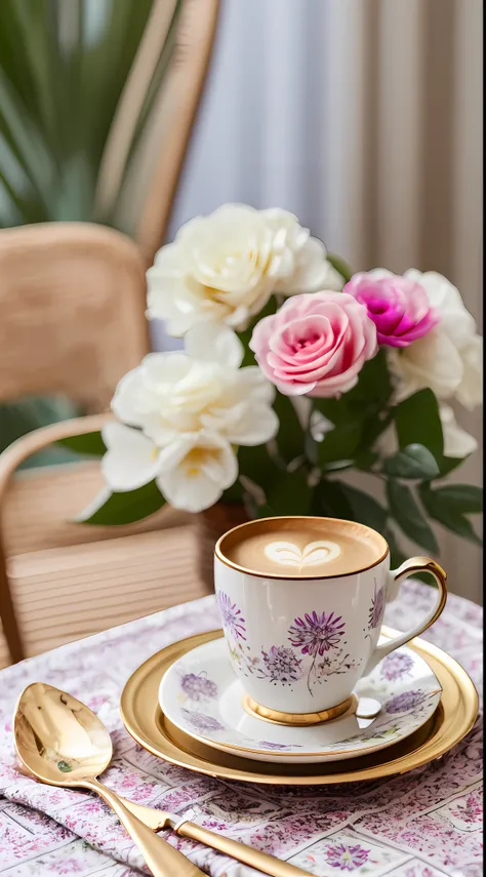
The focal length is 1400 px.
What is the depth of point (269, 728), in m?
0.669
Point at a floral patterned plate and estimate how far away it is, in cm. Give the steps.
Location: (261, 740)
Edge pixels: (161, 707), (434, 711)
Span in pixels = sqrt((434 - 161)**2 + (711 - 707)**2) = 273 px
Real span ~ 13.2 cm
Distance from the camera = focal length * real span / span in pixels = 1400 * 13.2 / 273 = 67.7 cm
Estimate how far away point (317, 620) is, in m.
0.647
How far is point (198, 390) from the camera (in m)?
0.815
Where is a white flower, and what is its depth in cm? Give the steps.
Location: (189, 420)
Edge pixels: (125, 489), (242, 348)
Span in pixels = sqrt((242 - 125)**2 + (489 - 348)**2) = 183 px
Real span ~ 11.0 cm
Distance from the camera = focal length * real span / span in pixels = 1400 * 11.0 / 183 = 84.2 cm
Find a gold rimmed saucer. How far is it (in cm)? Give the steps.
Location: (342, 770)
Edge pixels: (124, 724), (469, 727)
Span in pixels = sqrt((469 - 124)**2 + (727 - 724)**2) = 345 px
Real span ~ 16.3 cm
Distance from the camera = focal length * real span / span in pixels = 1400 * 16.3 / 345 = 66.1 cm
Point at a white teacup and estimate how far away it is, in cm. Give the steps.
Location: (309, 611)
Edge pixels: (259, 714), (352, 521)
Span in pixels = sqrt((352 - 259)**2 + (714 - 521)**2) = 214 px
Real span ~ 10.1 cm
Distance from the camera = focal length * real span / span in pixels = 1400 * 10.1 / 214 = 66.1 cm
